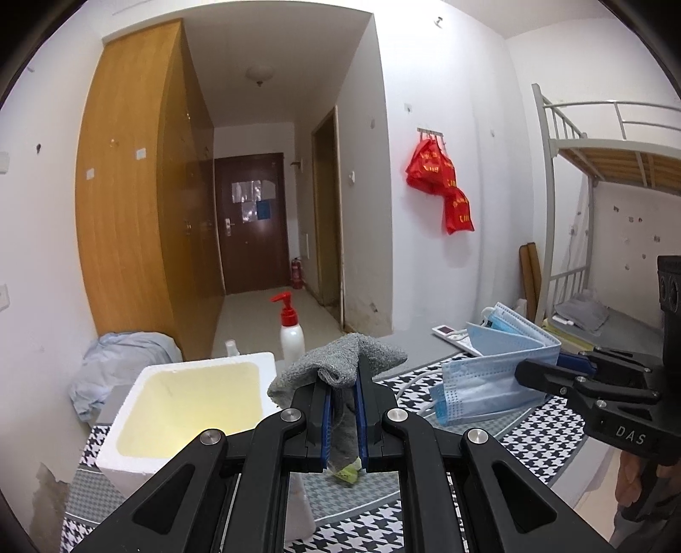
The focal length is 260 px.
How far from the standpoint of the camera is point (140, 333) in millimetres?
1136

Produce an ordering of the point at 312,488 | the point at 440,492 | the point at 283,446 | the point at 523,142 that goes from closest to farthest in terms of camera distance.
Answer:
the point at 440,492, the point at 283,446, the point at 312,488, the point at 523,142

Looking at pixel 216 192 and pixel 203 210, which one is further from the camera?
pixel 216 192

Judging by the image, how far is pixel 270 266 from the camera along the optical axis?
12.640ft

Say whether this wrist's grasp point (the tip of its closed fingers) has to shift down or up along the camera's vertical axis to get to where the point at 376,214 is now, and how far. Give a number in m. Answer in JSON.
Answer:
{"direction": "up", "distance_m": 0.543}

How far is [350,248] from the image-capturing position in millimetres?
2068

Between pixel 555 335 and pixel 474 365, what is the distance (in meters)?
1.526

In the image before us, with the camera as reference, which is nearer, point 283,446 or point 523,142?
point 283,446

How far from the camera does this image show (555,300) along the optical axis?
4.246ft

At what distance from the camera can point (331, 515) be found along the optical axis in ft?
0.754

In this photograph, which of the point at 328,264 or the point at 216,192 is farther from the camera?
the point at 216,192

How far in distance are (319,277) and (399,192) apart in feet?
5.829

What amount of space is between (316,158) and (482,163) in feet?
5.689

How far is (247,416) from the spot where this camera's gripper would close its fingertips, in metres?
0.241

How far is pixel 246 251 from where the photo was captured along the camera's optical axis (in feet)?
12.011

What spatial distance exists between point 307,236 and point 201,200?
145.9 cm

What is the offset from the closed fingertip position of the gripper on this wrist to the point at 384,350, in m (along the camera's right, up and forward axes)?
(0.022, 0.007, 0.001)

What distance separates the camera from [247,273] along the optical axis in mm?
3752

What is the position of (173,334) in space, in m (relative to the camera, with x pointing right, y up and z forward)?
(-0.960, -0.220, 1.258)

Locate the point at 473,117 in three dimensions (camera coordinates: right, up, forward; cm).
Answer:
(95.5, 130.5, 140.6)

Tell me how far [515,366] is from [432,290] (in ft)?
5.175

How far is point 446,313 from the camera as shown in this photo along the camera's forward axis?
5.745ft

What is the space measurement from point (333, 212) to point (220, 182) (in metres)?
1.876

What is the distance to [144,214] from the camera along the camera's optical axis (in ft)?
3.376

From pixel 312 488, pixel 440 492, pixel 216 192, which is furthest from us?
pixel 216 192

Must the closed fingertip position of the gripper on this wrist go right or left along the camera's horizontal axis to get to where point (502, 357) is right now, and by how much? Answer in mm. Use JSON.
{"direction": "right", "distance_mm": 107}

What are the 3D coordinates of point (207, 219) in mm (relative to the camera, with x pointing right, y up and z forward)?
(-1602, 906, 2711)
